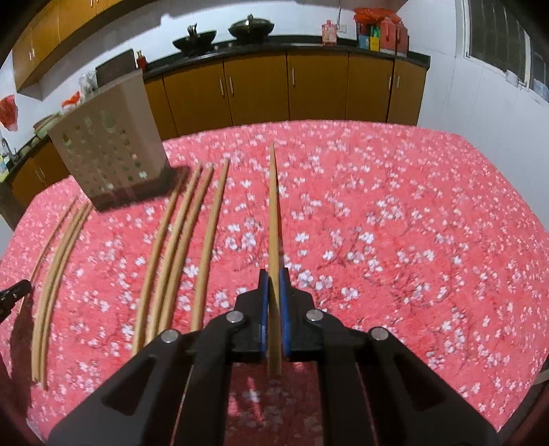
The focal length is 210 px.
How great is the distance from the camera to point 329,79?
3.621 feet

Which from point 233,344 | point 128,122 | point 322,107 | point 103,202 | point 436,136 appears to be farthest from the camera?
point 322,107

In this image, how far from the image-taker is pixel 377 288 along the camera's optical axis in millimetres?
135

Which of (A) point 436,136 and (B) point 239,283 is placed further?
(A) point 436,136

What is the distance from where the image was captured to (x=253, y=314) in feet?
0.247

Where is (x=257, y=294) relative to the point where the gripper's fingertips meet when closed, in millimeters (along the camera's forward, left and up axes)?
(-41, 8, 6)

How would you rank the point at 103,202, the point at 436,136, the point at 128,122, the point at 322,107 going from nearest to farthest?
1. the point at 128,122
2. the point at 103,202
3. the point at 436,136
4. the point at 322,107

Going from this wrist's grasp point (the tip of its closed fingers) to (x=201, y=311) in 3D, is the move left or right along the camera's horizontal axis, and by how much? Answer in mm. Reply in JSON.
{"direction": "left", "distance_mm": 51}

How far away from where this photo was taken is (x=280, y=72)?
104.5 cm

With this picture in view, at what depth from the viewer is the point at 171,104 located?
1.052 m

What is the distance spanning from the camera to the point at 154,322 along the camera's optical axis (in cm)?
12.4

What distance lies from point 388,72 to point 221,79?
116.5 centimetres

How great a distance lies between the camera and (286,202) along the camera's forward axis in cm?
20.0

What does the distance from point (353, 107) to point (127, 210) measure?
5.037ft

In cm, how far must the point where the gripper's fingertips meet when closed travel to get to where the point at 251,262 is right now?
3.5

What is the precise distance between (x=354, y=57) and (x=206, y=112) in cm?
104.8

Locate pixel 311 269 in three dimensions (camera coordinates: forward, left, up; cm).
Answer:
(15.1, -2.8, -3.3)

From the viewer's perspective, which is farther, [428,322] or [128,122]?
[128,122]

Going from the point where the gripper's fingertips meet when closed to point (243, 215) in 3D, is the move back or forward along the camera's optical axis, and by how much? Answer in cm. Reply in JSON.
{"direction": "forward", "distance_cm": 6.3}

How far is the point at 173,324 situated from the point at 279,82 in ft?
4.456

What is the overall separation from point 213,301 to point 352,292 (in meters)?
0.098

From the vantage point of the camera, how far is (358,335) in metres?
0.064

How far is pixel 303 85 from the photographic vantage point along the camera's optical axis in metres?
1.127

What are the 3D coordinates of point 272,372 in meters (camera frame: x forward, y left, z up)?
(0.094, 0.000, -0.081)

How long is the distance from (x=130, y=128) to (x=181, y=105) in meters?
1.210

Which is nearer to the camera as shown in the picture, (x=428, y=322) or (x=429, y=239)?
(x=428, y=322)

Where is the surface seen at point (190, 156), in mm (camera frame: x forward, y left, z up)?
(277, 119, 96)
